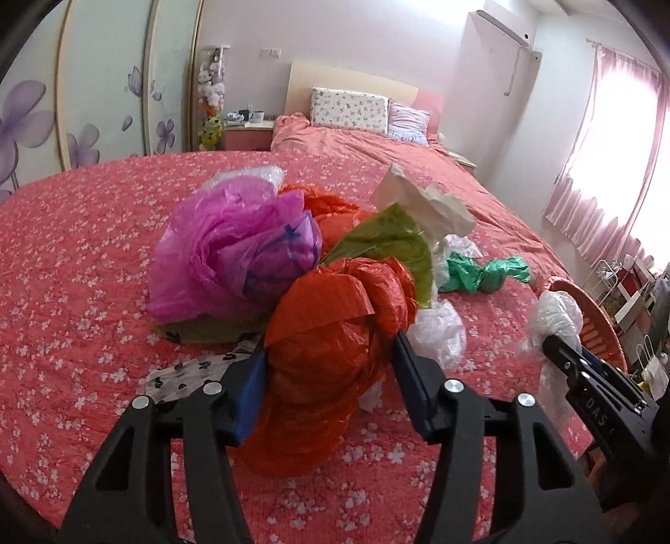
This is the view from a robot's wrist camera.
Of point (514,198) and point (230,324), the one farther from the camera is point (514,198).
Point (208,408) and point (305,337) differ in depth, and the closer of them is point (208,408).
The picture puts point (350,200) at a depth of 35.2 cm.
